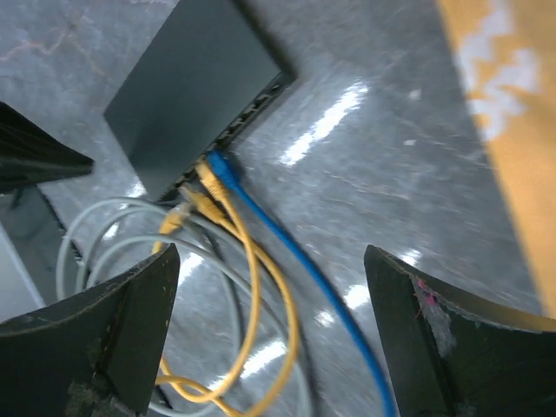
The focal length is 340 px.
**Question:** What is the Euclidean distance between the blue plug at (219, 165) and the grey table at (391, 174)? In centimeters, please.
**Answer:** About 12.9 centimeters

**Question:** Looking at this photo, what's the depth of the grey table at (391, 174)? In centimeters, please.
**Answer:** About 22.1 centimeters

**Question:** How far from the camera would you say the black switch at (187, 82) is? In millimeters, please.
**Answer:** About 259 millimeters

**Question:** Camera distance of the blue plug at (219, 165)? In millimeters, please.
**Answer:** About 267 millimeters

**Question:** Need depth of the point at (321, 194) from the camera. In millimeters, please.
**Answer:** About 246 millimeters

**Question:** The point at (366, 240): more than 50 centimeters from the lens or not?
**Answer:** No

